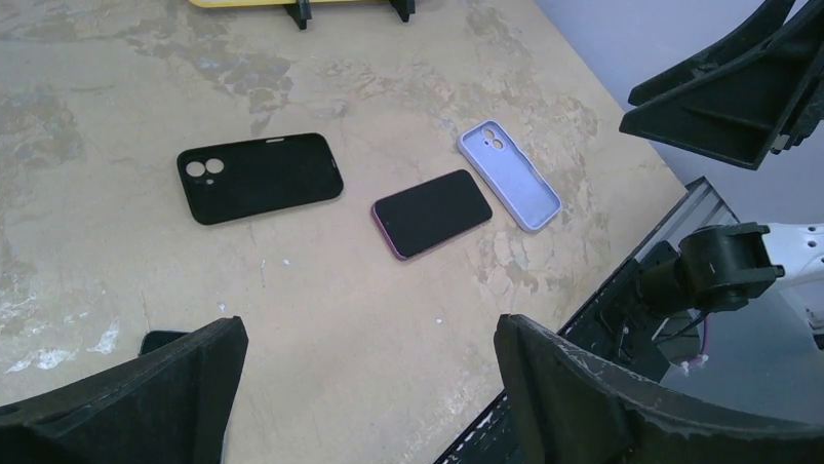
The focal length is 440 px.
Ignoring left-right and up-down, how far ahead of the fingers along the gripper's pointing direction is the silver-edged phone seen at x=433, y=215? about 279 mm
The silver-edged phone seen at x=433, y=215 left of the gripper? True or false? false
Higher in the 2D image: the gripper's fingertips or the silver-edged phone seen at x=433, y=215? the silver-edged phone seen at x=433, y=215
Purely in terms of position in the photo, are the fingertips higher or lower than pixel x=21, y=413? higher
